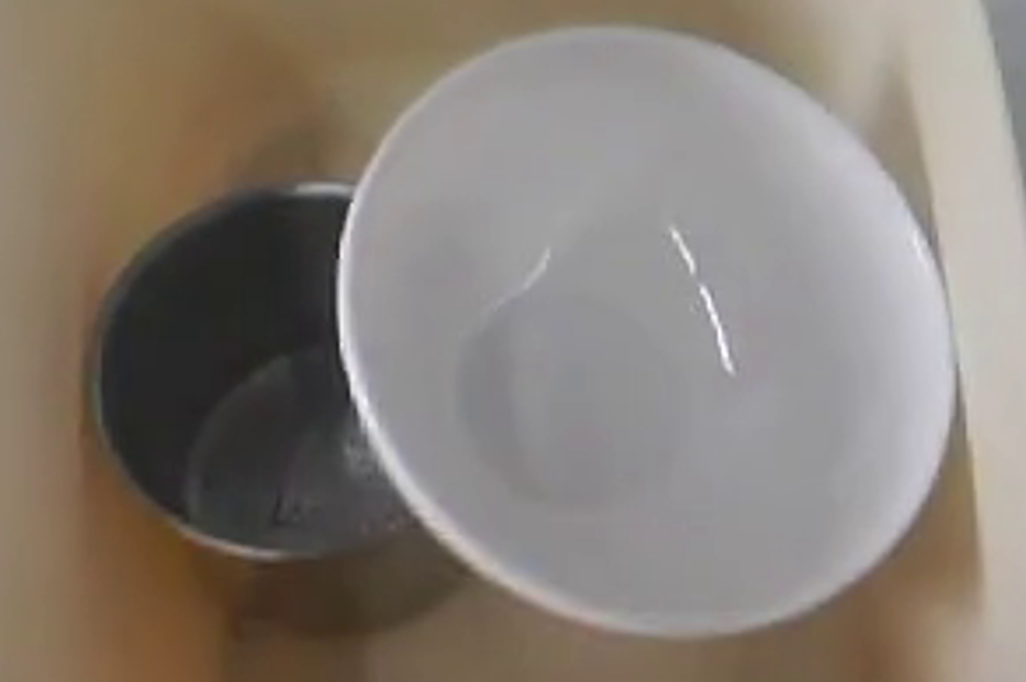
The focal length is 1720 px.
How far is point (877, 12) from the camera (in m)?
0.346
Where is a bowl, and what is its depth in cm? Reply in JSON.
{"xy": [646, 327], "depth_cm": 32.4}
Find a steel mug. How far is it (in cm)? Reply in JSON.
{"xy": [243, 393], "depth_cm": 41.4}
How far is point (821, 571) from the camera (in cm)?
29.4
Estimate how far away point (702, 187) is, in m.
0.323
